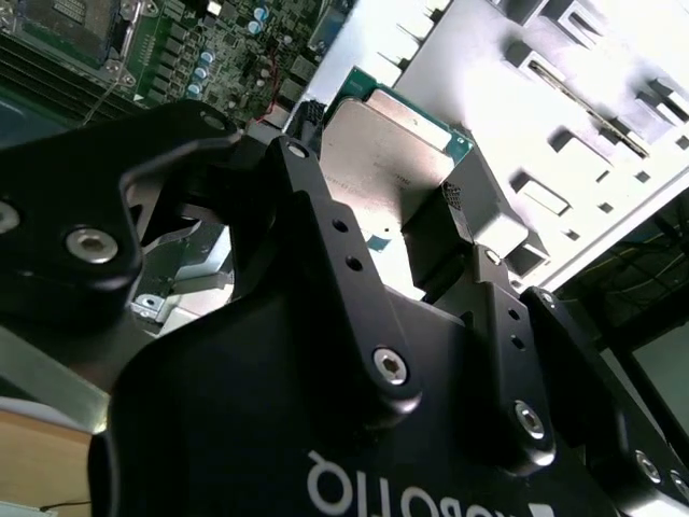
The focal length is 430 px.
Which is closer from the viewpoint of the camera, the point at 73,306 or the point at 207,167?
the point at 73,306

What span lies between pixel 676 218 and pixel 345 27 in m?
1.394

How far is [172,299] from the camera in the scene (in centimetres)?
25.6

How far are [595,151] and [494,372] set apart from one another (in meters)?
0.355

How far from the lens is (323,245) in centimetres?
8.3

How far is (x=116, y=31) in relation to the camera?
0.958ft

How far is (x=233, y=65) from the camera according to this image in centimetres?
30.8

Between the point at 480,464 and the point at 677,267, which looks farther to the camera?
the point at 677,267

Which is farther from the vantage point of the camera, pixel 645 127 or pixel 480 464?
pixel 645 127

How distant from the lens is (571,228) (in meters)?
0.427

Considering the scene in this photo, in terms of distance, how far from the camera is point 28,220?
6.2 cm

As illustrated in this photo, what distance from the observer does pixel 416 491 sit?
6.4 cm

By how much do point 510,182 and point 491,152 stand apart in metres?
0.038

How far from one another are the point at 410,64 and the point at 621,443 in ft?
0.968

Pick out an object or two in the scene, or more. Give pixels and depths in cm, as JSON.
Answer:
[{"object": "cpu", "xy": [391, 147], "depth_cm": 14.4}]

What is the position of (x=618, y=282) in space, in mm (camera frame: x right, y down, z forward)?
(982, 91, 1503)

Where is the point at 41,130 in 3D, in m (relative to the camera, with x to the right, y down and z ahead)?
(-0.234, -0.098, 0.328)

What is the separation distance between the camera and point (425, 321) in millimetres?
95
